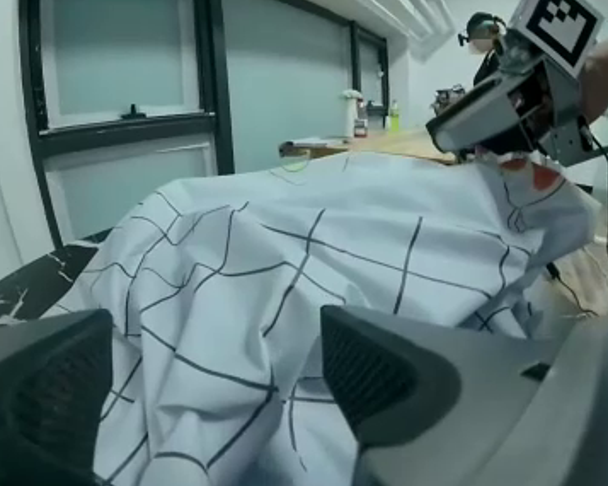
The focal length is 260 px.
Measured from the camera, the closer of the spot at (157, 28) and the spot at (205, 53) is the spot at (157, 28).
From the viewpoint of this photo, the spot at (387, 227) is 7.6 in away.
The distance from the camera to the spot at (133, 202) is 39.6 in.
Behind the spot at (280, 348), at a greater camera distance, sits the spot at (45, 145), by 16.9 in.
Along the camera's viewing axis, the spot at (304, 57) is 63.1 in out.
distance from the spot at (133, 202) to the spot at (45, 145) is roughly 19.0 in
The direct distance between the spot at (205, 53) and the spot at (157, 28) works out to 10.7 in.
